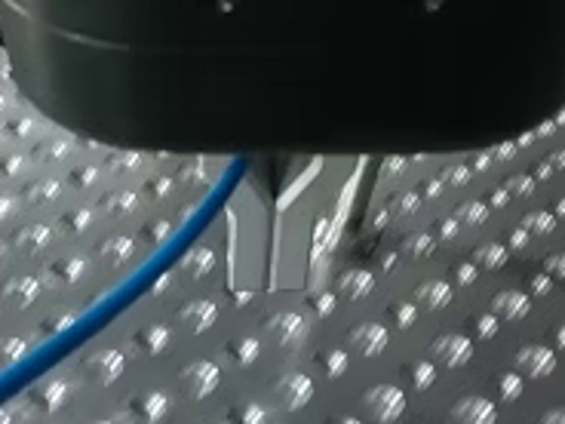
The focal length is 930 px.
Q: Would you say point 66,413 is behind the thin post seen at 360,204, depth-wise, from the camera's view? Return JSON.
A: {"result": false}
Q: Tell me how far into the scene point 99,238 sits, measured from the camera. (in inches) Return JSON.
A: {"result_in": 8.8}
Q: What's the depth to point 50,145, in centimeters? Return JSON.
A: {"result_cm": 25.3}
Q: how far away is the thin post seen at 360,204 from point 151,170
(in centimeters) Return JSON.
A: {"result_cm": 5.8}
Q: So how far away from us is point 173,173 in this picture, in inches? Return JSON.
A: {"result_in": 10.0}
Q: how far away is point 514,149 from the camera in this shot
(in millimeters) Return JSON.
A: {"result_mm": 311}
